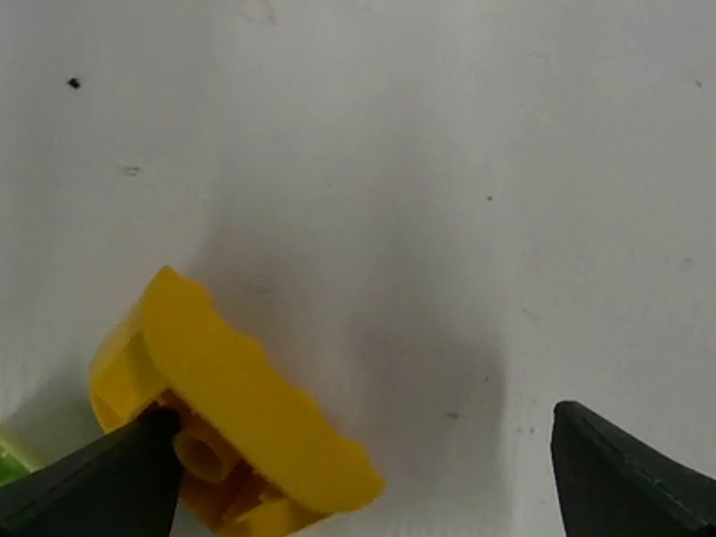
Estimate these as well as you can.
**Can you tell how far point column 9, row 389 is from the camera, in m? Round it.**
0.16 m

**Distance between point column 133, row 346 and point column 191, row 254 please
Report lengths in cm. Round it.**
4 cm

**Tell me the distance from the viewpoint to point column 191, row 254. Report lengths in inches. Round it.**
6 in

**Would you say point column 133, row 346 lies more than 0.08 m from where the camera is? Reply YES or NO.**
YES

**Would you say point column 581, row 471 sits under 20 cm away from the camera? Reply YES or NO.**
YES

